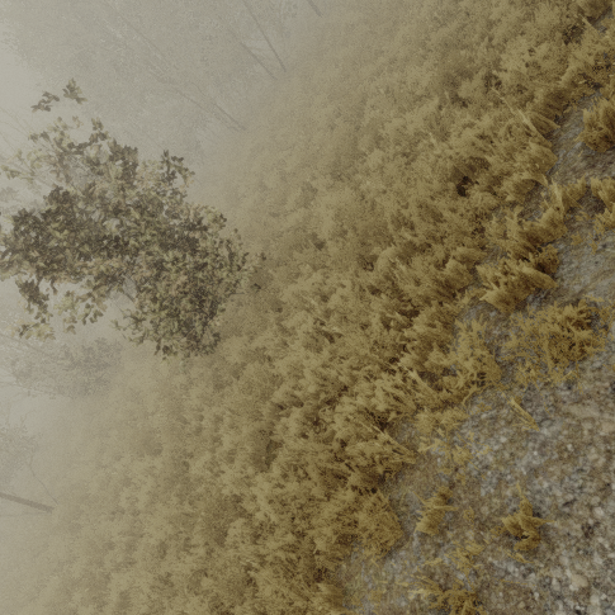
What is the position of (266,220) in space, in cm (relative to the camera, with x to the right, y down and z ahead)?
(-105, -224, 1086)

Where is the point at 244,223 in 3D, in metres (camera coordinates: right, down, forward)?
(-1.73, -2.25, 11.42)

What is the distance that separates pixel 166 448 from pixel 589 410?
6.32 meters

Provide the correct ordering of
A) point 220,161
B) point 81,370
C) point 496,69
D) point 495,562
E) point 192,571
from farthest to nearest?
point 220,161 > point 81,370 > point 496,69 > point 192,571 > point 495,562

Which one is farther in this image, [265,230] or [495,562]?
[265,230]

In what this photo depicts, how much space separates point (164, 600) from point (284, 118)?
14.8 meters

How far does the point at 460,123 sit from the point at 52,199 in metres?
5.89

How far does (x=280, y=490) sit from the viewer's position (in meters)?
4.30

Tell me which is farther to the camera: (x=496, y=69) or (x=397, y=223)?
(x=496, y=69)

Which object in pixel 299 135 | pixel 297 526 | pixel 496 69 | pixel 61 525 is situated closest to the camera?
pixel 297 526

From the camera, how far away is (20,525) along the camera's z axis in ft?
41.5

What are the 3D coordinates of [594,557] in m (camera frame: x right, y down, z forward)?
(1.75, 1.53, 2.34)

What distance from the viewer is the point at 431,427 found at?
12.3 feet

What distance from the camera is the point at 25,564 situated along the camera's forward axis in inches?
423

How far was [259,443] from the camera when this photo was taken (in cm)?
578

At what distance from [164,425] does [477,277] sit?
6752 mm

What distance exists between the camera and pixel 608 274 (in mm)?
3293

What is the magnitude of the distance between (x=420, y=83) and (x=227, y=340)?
5959 mm

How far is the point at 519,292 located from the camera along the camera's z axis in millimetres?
3712

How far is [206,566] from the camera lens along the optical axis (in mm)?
5062

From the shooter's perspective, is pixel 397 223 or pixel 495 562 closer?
pixel 495 562

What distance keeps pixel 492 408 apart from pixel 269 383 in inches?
143

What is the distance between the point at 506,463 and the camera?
3.04 meters
